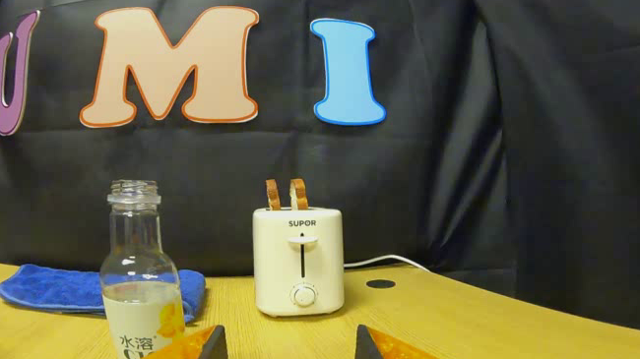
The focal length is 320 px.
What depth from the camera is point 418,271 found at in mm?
592

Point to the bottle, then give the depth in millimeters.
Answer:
(140, 286), 157 millimeters

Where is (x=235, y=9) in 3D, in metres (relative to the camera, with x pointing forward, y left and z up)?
(0.545, 0.163, 0.397)

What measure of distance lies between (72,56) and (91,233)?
412mm

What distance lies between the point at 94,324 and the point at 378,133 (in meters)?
0.598

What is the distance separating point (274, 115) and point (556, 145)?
1.844 feet

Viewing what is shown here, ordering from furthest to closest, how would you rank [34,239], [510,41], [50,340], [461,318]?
[510,41]
[34,239]
[461,318]
[50,340]

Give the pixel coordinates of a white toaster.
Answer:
[301, 259]

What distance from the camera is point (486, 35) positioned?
2.122ft

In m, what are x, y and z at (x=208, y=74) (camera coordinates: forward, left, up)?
(0.528, 0.201, 0.222)

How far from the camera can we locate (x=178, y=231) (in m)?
0.517

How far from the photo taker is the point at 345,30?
0.608m

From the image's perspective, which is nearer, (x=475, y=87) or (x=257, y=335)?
(x=257, y=335)

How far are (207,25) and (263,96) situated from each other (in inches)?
8.31

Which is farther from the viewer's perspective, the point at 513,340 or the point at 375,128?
the point at 375,128

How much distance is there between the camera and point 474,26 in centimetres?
65.5

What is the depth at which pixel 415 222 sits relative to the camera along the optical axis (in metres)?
0.641

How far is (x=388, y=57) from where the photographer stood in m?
0.630

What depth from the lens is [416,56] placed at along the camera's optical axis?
0.647 metres
